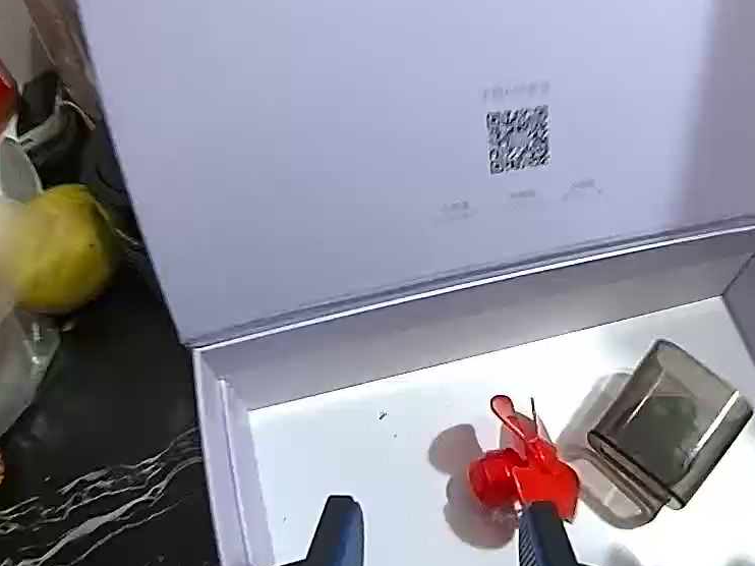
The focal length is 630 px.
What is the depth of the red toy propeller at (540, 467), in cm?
22.3
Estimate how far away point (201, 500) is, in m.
0.226
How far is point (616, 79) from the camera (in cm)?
17.0
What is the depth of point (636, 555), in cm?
21.6
